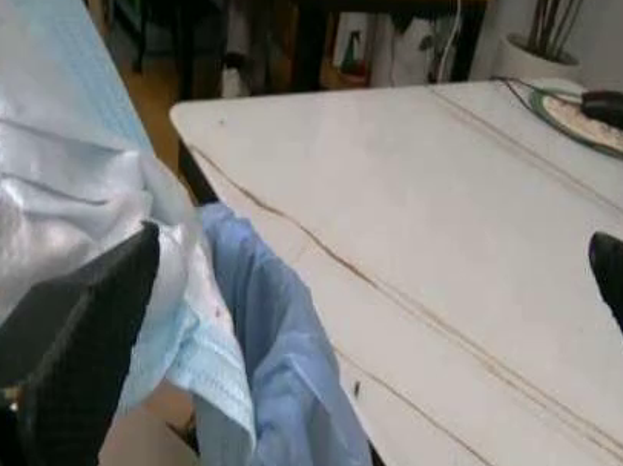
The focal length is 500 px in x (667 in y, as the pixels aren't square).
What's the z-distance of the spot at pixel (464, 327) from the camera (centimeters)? Approximately 39.2 cm
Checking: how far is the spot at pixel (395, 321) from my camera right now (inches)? Approximately 15.2 in
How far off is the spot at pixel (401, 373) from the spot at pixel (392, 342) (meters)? Approximately 0.024 m
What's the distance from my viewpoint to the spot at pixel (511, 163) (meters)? Approximately 0.623 m
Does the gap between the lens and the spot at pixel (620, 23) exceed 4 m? No
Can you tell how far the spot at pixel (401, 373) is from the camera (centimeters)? Approximately 34.9 cm
